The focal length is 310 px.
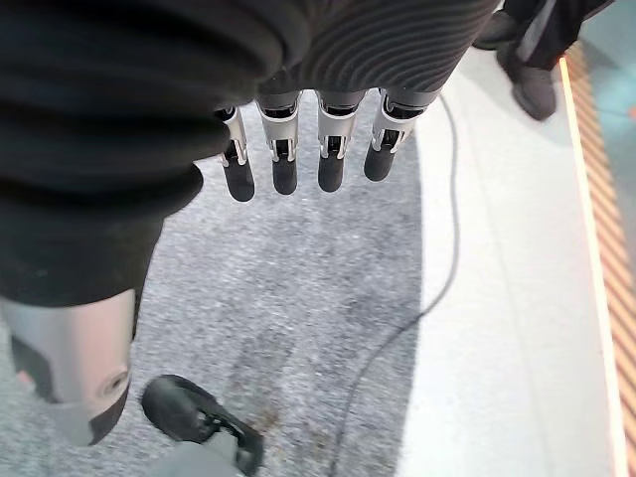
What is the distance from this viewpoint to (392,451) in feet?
1.571

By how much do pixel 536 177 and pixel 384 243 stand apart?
18.79 inches

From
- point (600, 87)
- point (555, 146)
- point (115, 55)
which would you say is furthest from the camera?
point (600, 87)

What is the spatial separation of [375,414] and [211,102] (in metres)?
0.534

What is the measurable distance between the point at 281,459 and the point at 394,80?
0.495 meters

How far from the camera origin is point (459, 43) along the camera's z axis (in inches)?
3.64

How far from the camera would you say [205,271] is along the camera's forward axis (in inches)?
21.33

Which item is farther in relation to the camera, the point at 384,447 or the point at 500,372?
the point at 500,372

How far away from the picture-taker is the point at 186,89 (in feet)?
0.176

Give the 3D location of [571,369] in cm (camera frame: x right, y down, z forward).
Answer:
(50.1, 21.2, 58.4)

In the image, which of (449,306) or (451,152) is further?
(451,152)

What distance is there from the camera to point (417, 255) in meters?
0.629

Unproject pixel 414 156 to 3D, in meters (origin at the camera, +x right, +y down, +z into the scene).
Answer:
(0.265, -0.235, 0.744)

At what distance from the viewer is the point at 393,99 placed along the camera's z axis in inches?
5.46

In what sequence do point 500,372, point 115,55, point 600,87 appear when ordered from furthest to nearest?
1. point 600,87
2. point 500,372
3. point 115,55

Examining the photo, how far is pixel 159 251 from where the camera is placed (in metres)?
0.543

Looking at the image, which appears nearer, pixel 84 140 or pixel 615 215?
pixel 84 140

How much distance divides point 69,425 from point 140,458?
456 mm

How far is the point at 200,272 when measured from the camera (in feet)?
1.769

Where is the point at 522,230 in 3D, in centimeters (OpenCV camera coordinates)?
(49.0, -5.7, 70.4)

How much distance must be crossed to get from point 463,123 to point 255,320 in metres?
0.739

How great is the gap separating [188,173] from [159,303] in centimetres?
49.5

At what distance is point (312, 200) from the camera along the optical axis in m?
0.641
